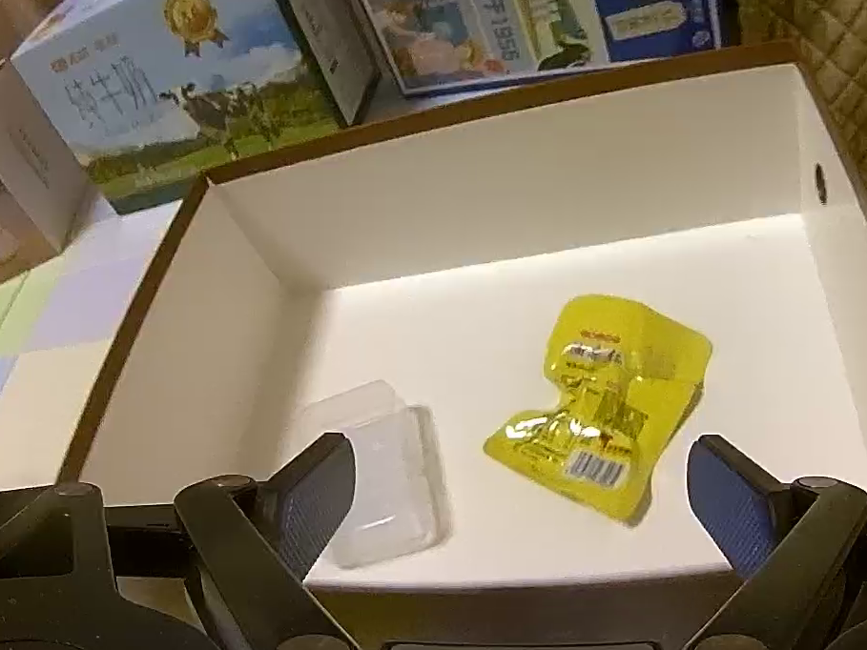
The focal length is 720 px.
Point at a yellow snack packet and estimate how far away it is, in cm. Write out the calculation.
Location: (626, 367)
Edges: (545, 371), (672, 434)
Size in the image = sqrt((672 - 545)^2 + (434 - 371)^2) = 142 px
Physical size ≈ 7.1 cm
Depth = focal length * physical size / size in the image = 720 * 7.1 / 142 = 36.0 cm
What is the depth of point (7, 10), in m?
1.352
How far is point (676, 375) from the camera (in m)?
0.344
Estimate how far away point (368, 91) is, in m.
0.622
